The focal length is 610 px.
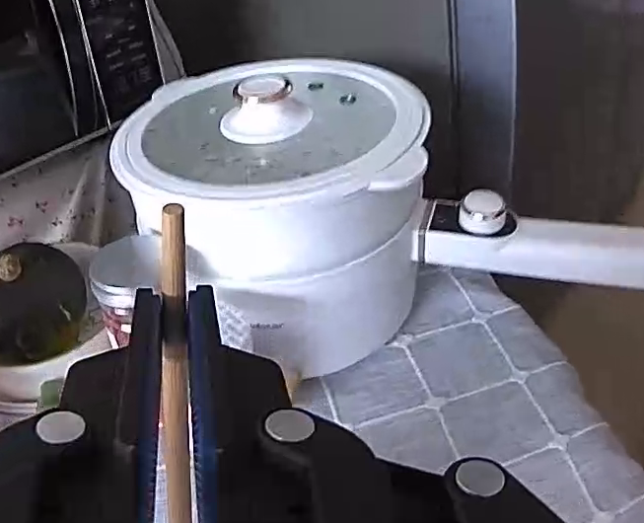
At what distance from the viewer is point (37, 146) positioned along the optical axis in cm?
54.3

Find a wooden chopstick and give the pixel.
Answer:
[177, 298]

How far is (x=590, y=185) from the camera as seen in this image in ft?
2.710

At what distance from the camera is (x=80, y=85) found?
541 mm

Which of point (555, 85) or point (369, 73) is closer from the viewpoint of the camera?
point (369, 73)

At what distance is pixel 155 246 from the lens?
376 mm

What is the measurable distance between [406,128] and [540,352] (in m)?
0.213

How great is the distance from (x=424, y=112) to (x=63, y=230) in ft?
1.366

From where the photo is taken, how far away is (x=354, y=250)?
393mm

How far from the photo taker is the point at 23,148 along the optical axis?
53.3 cm

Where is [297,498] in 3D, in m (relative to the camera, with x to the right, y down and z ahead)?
(-0.002, 0.033, 0.080)

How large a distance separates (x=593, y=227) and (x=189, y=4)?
0.639m

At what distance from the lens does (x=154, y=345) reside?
0.103m

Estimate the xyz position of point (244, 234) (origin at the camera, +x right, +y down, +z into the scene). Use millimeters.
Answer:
(-47, -16, 365)

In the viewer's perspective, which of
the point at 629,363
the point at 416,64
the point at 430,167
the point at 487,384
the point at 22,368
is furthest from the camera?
the point at 629,363

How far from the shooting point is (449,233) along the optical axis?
16.86 inches

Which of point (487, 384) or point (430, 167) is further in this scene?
point (430, 167)

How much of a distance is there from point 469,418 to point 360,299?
12.1 cm
